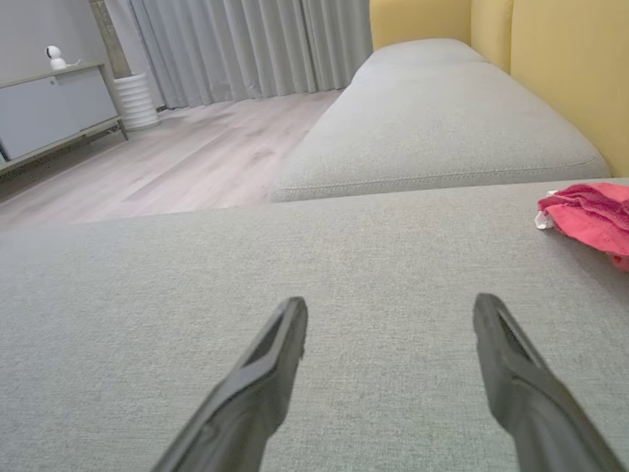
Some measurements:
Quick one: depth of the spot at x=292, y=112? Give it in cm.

312.5

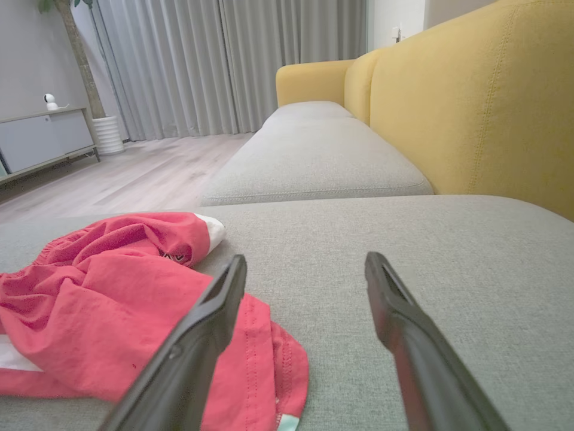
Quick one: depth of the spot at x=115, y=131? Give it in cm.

321.5

